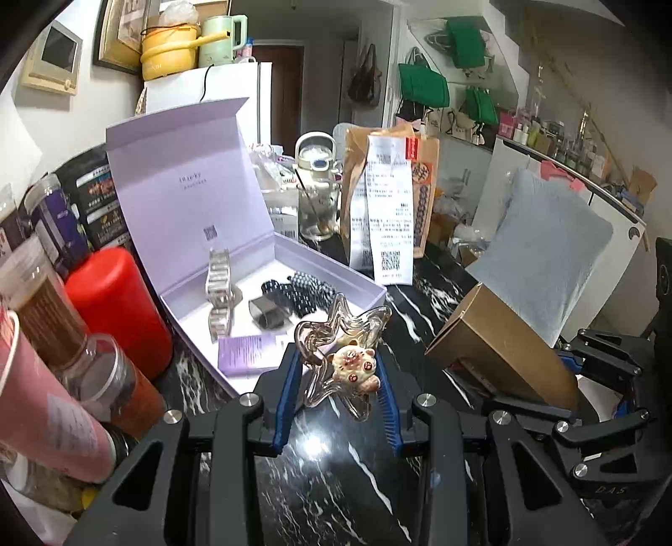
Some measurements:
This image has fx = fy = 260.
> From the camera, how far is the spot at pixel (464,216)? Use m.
1.822 m
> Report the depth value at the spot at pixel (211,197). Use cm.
33.8 cm
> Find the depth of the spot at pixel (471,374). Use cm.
11.7 cm
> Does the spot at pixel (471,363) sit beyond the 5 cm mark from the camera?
Yep
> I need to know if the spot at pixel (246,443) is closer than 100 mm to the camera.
Yep
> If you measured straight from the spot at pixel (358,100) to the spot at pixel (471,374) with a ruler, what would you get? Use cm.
238.9 cm
